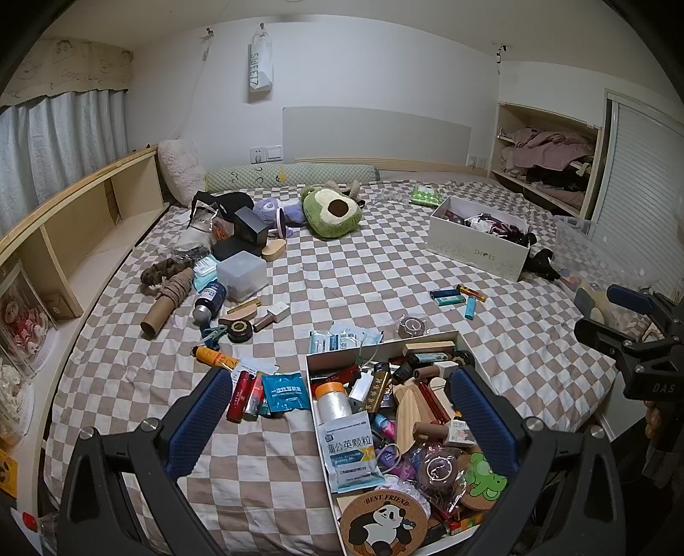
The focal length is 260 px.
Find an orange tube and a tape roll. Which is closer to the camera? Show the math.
Orange tube: pixel (210, 356), depth ≈ 40.3 cm
Tape roll: pixel (411, 327), depth ≈ 46.9 cm
Compare the depths: 40.3 < 46.9
Answer: orange tube
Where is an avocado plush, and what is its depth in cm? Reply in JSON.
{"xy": [331, 212], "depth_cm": 76.2}
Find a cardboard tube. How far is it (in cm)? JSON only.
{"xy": [164, 305], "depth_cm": 46.1}
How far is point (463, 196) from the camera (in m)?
1.176
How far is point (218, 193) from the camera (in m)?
1.113
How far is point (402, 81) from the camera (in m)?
1.066
